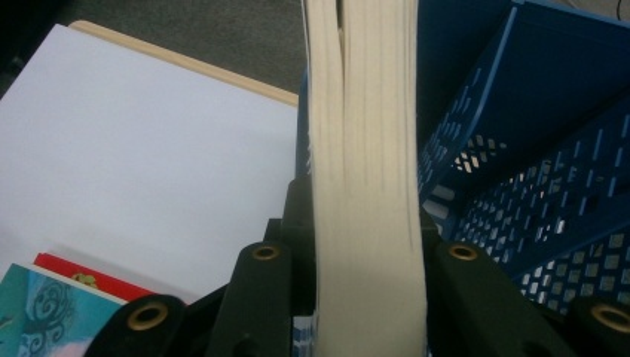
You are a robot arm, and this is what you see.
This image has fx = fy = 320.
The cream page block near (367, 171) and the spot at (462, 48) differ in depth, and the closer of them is the cream page block near (367, 171).
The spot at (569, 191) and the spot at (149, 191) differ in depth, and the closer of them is the spot at (569, 191).
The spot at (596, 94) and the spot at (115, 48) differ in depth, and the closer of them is the spot at (596, 94).
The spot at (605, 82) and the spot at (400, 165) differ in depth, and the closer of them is the spot at (400, 165).
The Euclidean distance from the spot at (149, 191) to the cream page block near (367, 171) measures 43.1 centimetres.
